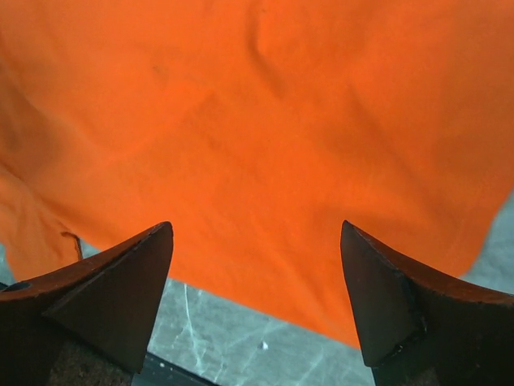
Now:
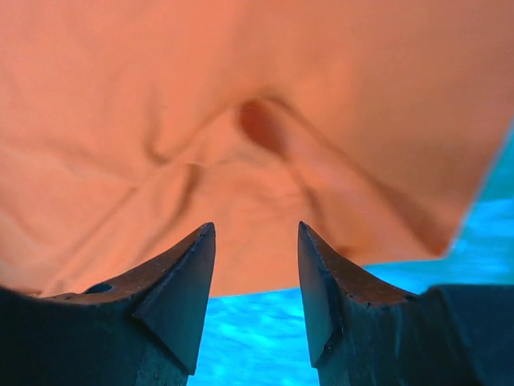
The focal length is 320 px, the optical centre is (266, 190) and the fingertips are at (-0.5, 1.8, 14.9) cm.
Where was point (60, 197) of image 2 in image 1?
[136, 103]
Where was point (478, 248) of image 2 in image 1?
out of view
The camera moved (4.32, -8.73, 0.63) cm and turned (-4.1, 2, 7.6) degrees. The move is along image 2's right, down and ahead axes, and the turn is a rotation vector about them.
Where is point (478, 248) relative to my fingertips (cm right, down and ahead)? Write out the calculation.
Match in image 1: out of view, so can't triangulate
Depth ≈ 18.3 cm
Right of the camera ≈ 12.3 cm
Down from the camera ≈ 3.3 cm
From the fingertips = (right, down, depth) - fingertips = (12.3, 3.3, 18.3) - (-0.5, 1.8, 14.9) = (12.8, 1.5, 3.4) cm
Between the fingers? no
